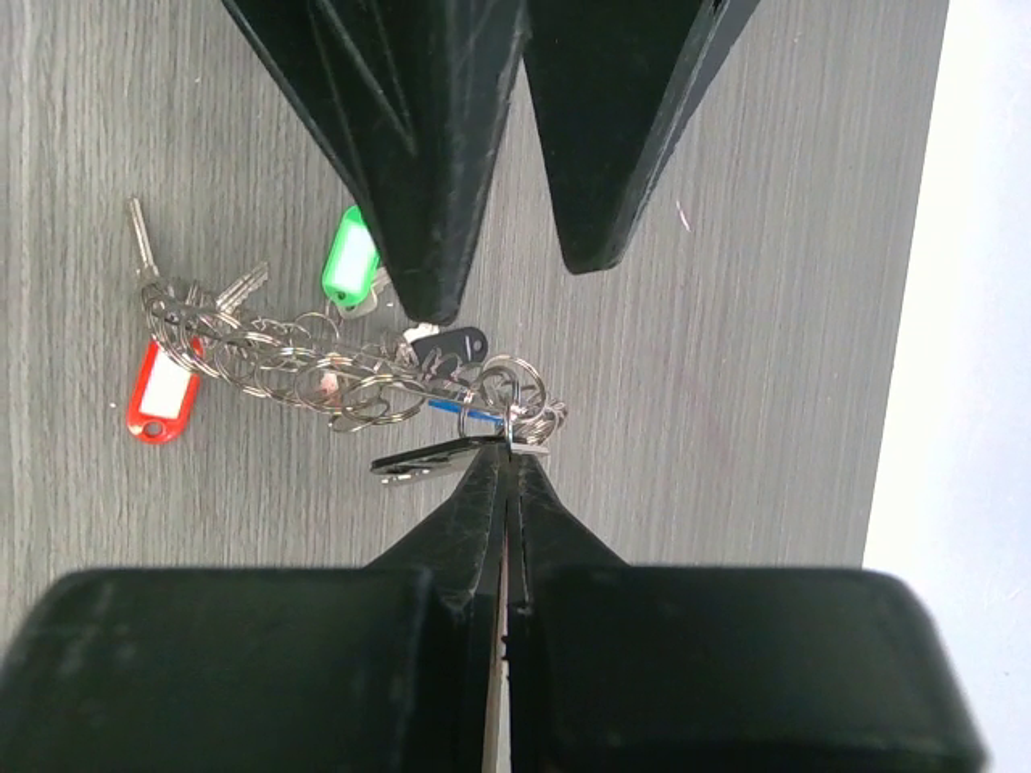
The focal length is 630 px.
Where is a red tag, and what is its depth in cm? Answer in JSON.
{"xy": [166, 387], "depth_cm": 25.4}
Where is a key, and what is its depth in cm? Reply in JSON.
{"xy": [231, 298], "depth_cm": 26.3}
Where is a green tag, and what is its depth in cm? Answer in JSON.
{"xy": [351, 261], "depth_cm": 28.6}
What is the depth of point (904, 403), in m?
0.628
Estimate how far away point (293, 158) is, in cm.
27.0
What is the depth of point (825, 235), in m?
0.512
